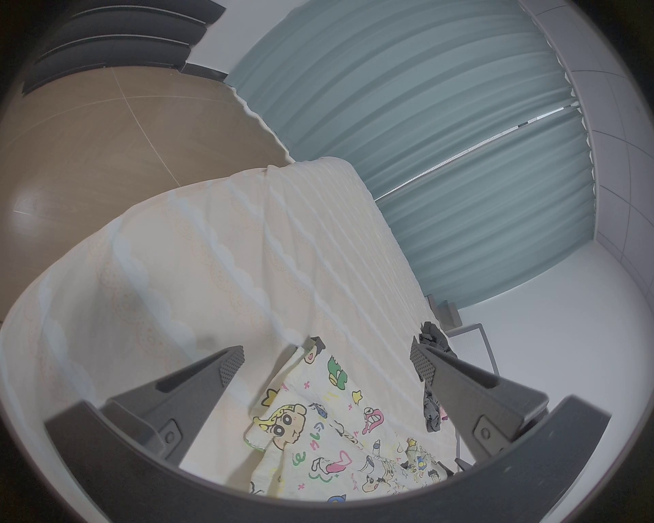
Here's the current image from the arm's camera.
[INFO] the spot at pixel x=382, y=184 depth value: 128.2 cm
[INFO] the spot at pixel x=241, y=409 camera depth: 10.7 cm
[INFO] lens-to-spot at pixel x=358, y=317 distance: 32.2 cm
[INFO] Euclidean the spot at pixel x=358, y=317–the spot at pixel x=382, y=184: 125.2 cm
